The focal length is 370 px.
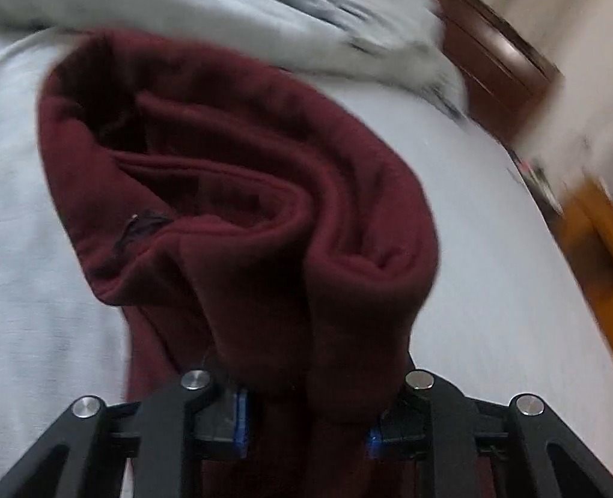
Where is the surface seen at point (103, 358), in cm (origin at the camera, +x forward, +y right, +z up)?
(19.0, -12.0, -6.8)

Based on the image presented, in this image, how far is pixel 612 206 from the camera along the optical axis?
1.78 meters

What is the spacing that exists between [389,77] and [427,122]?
20.5cm

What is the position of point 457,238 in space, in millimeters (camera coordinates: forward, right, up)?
(667, 289, 17)

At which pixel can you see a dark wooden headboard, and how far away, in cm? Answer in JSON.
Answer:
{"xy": [481, 33], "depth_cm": 152.4}

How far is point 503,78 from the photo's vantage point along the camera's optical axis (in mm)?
1654

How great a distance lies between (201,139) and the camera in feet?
0.34

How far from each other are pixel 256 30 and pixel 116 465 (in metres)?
0.75

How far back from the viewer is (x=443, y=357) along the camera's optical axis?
1.313ft

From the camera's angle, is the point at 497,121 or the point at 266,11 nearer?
the point at 266,11

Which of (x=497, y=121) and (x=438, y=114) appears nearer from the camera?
(x=438, y=114)

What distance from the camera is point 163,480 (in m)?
0.05

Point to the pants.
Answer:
[235, 197]

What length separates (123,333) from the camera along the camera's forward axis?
20.7cm

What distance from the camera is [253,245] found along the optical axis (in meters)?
0.07

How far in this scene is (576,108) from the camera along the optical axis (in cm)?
177.0

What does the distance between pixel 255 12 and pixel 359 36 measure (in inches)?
16.20

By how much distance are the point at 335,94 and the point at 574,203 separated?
2167 mm

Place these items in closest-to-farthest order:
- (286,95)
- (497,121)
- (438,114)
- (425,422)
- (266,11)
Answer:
(425,422) → (286,95) → (266,11) → (438,114) → (497,121)
